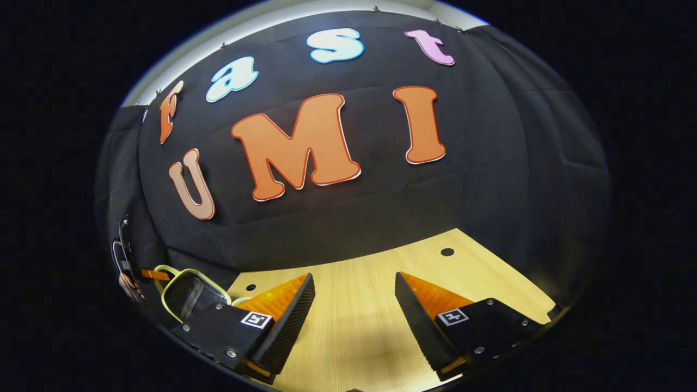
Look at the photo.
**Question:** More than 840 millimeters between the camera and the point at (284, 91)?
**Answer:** No

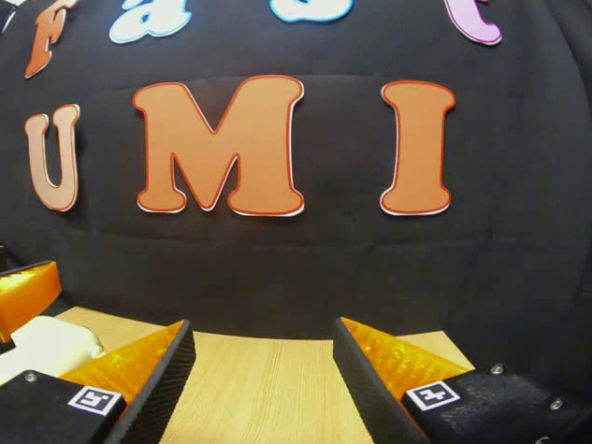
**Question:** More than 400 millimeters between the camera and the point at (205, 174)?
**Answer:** Yes

